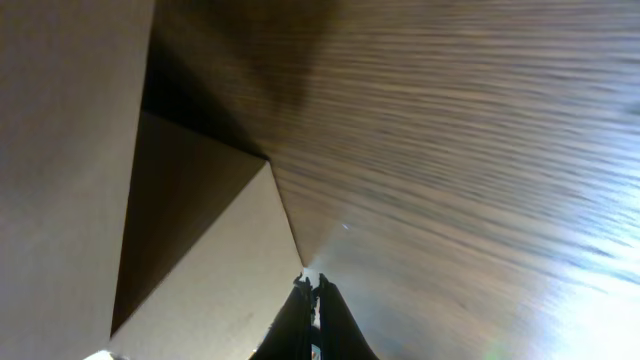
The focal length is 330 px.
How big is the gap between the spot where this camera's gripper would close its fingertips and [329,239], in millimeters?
102

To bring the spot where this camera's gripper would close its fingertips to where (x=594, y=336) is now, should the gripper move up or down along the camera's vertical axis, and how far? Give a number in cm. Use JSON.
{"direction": "down", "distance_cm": 2.7}

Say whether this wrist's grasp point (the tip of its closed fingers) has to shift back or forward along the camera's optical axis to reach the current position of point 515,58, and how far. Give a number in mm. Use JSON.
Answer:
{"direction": "back", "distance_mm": 24}

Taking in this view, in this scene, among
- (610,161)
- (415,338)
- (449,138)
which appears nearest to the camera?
(610,161)

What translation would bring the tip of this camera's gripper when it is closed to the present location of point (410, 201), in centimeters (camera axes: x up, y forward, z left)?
(2.6, 3.2, -3.7)

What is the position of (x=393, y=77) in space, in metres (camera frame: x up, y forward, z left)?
(0.029, 0.092, -0.022)

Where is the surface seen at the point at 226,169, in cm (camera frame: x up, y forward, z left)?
(0.5, 16.1, 4.5)

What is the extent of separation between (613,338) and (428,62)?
0.13 metres

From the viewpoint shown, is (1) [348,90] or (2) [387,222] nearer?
(1) [348,90]

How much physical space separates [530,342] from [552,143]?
0.12m

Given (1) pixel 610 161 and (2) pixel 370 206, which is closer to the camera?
(1) pixel 610 161

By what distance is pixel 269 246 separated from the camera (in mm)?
201

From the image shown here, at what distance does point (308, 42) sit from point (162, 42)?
0.261 feet

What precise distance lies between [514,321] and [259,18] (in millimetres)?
168

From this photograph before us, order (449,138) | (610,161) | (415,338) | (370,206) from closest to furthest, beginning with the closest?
(610,161) < (449,138) < (370,206) < (415,338)

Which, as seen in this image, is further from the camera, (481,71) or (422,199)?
(422,199)

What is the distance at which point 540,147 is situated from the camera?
8.3 centimetres

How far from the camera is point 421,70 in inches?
3.36

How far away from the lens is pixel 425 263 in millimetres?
156

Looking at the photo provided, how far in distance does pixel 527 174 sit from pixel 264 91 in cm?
9.4

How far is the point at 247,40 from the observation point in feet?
0.37

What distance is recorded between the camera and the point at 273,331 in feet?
0.21

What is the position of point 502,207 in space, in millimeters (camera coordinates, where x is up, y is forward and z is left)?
(-9, 104, -60)

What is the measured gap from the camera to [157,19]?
13.1cm

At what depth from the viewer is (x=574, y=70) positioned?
0.220 feet

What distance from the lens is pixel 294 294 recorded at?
8.3 cm

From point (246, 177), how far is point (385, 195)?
67 mm
